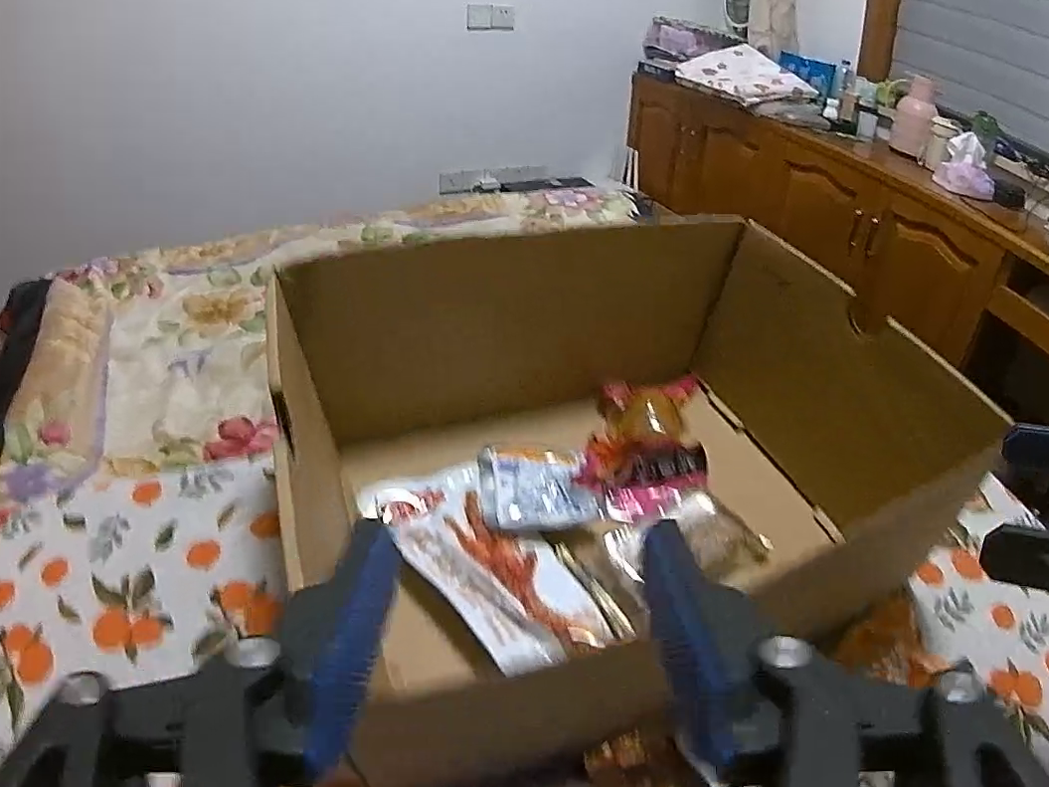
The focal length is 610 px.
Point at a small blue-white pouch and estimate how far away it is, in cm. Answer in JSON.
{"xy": [537, 488], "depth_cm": 32.6}
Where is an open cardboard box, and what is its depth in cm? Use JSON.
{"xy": [497, 323], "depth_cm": 36.0}
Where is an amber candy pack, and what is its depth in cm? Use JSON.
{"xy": [646, 413], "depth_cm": 35.9}
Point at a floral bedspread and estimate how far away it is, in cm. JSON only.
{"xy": [179, 333], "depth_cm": 93.8}
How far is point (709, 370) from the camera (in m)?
0.43
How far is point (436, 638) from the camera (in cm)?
26.5
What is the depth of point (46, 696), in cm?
19.8
